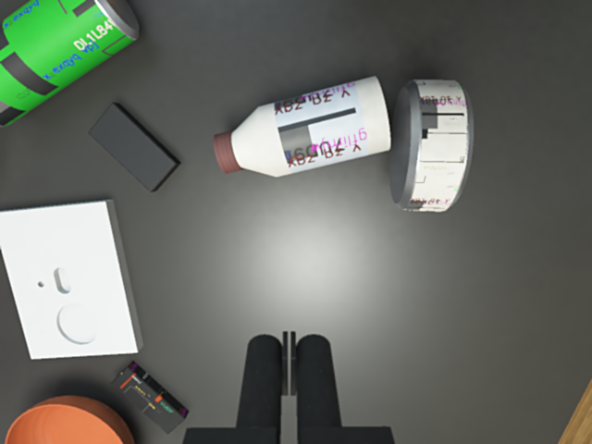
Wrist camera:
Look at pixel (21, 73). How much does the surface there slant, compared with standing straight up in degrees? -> 54°.
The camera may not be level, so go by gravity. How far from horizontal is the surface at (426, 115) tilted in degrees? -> 26°.
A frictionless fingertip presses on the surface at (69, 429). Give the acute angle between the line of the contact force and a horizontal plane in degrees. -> 90°.
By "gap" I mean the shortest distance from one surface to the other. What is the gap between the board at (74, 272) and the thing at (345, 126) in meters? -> 0.110 m.
